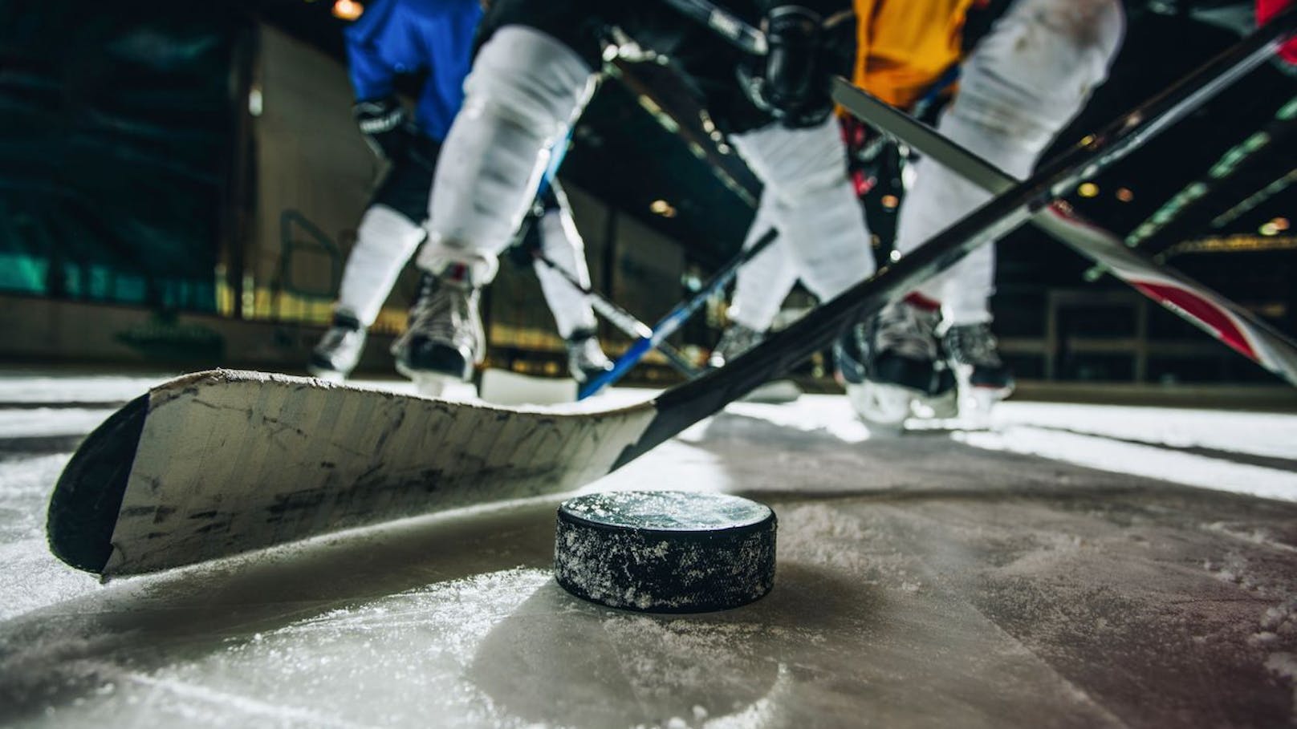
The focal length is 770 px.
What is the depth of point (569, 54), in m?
0.705
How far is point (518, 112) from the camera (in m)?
0.691
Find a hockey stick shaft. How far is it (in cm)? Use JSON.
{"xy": [951, 247], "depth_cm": 52.5}
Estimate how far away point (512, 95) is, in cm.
68.6
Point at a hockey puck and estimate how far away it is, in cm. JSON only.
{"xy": [665, 548], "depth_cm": 31.4}
